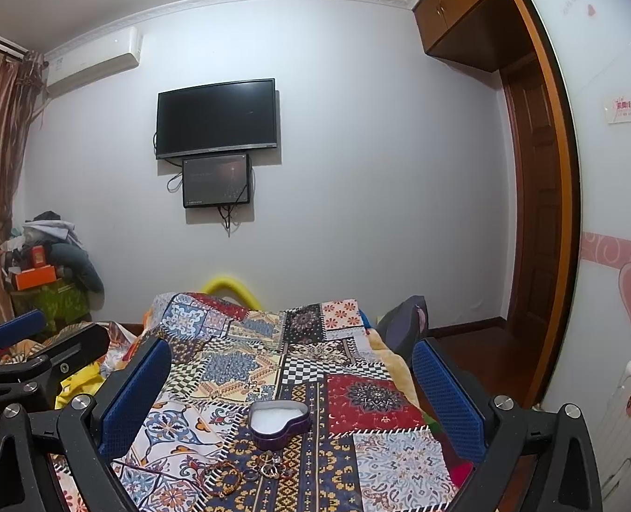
Query: At what distance from the camera does the spot at pixel [287, 77] appear in m? Answer in JSON.
Result: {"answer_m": 1.51}
Query: Is the spot at pixel [240, 319] set back farther from the camera than the spot at pixel [342, 16]? Answer in JSON.
Result: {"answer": false}
Query: How far off is the spot at pixel [161, 215] from the spot at pixel [120, 269] in m? Answer in JSON.
Result: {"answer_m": 0.48}
